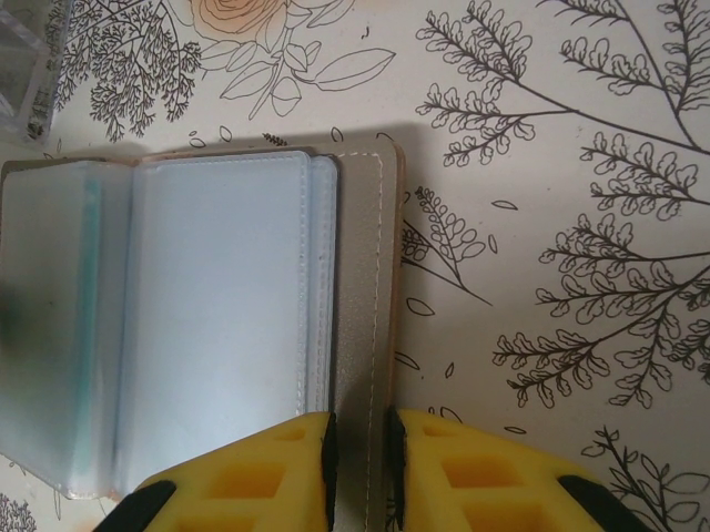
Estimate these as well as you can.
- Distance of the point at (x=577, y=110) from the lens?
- ~8.1 centimeters.
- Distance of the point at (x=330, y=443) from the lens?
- ~8.4 centimeters.
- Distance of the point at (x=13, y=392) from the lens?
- ~13.5 centimeters.
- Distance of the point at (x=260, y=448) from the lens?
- ~7.4 centimeters.
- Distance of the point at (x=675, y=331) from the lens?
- ~7.4 centimeters.
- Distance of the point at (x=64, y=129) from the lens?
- ~14.8 centimeters.
